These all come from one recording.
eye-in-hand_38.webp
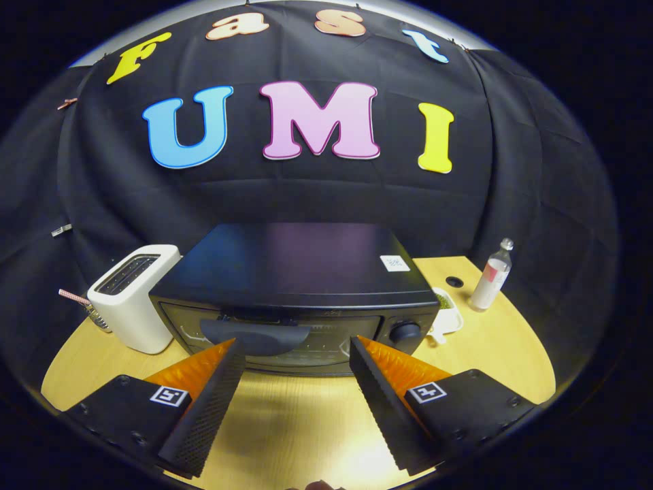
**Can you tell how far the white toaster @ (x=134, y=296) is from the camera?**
225 millimetres

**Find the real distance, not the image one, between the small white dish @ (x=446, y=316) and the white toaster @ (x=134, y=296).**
546 millimetres

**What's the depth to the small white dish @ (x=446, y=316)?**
377 millimetres

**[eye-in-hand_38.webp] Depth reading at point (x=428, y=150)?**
723 millimetres

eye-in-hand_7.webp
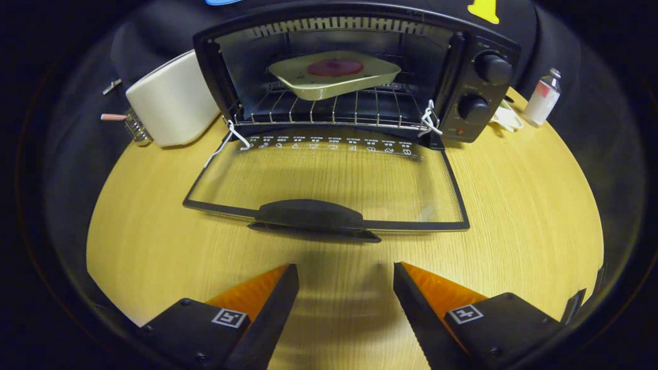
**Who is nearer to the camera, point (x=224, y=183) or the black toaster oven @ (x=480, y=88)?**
the black toaster oven @ (x=480, y=88)

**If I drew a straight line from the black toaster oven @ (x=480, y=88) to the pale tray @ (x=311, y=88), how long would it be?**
176 millimetres

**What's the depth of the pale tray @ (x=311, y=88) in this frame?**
186 millimetres

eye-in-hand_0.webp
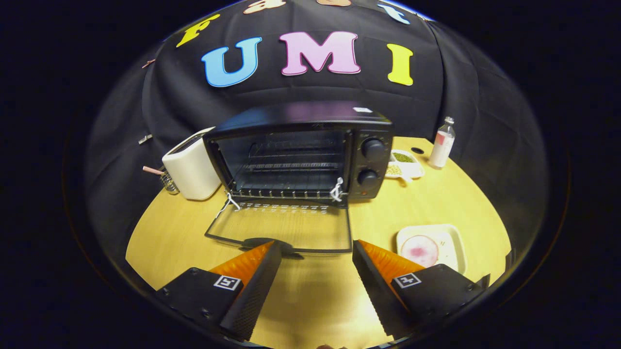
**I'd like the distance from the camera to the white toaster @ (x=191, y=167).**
285 millimetres

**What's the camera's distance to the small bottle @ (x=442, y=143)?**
361 millimetres

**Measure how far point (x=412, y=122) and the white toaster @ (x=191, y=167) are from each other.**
1025 millimetres

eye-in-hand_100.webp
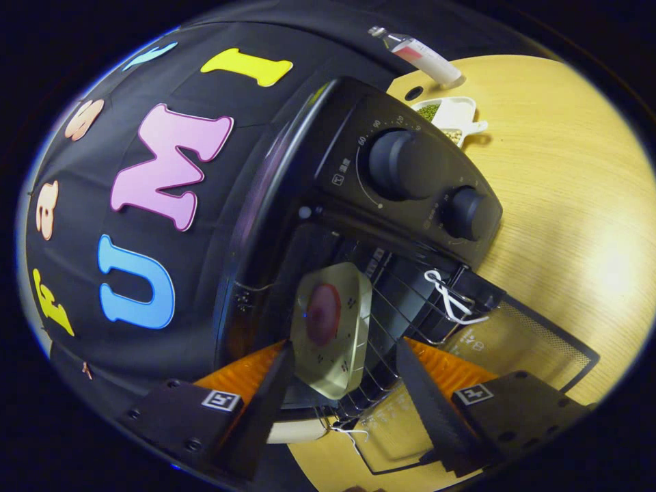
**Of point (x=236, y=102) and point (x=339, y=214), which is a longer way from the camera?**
point (x=236, y=102)

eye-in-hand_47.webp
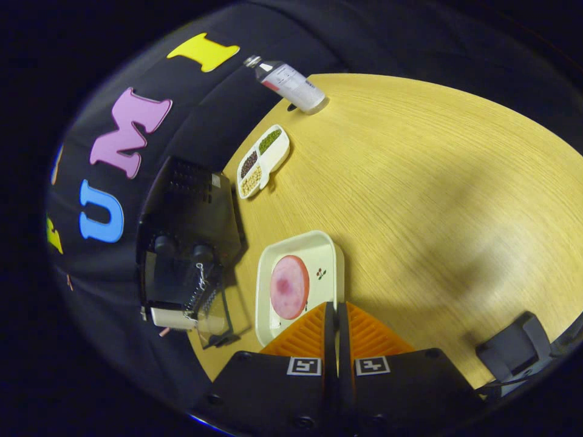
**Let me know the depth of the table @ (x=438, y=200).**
138 millimetres

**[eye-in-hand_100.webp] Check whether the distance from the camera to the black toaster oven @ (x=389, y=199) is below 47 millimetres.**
no

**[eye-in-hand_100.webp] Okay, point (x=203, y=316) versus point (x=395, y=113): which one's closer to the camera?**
point (x=395, y=113)

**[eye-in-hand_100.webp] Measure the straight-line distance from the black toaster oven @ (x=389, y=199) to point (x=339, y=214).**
26 millimetres

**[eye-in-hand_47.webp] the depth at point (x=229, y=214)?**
364 millimetres

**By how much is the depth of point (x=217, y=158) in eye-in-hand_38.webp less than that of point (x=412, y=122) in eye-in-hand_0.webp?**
133 millimetres

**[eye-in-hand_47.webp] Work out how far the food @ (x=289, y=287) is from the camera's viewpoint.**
206 millimetres

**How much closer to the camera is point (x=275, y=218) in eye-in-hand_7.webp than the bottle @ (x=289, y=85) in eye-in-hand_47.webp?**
113 millimetres

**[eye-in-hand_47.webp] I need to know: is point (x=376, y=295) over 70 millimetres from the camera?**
yes

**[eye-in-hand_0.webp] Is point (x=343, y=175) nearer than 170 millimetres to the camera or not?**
no

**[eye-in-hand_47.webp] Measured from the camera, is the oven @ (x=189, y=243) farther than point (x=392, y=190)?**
yes

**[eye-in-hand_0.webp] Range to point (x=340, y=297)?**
166 millimetres

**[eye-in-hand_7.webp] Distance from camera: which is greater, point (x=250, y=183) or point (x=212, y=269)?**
point (x=250, y=183)

